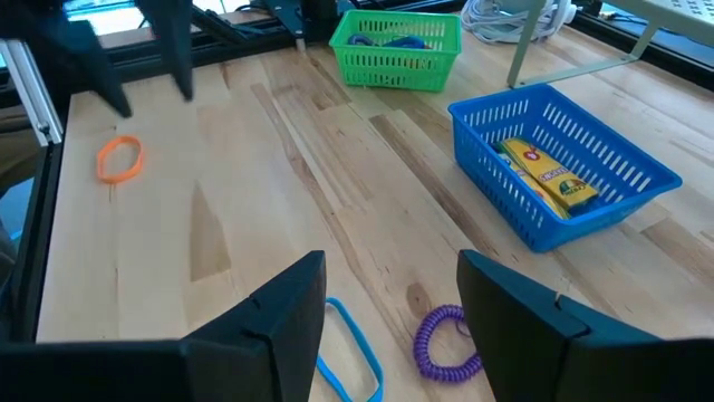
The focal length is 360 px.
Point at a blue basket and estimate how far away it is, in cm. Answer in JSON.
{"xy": [531, 113], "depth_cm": 36.3}
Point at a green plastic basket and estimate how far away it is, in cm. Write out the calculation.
Pixel: (413, 68)
Edges: (331, 46), (457, 53)
Size in pixels = √((457 − 331)² + (53 − 46)²) = 126 px
Physical size ≈ 14.6 cm
Distance from the camera = focal length × physical size ÷ size in pixels = 360 × 14.6 ÷ 126 = 41.7 cm
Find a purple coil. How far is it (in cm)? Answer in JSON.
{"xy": [454, 374], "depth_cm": 22.0}
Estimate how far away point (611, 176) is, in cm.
30.5
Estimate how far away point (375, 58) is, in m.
0.43
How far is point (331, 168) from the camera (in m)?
0.36
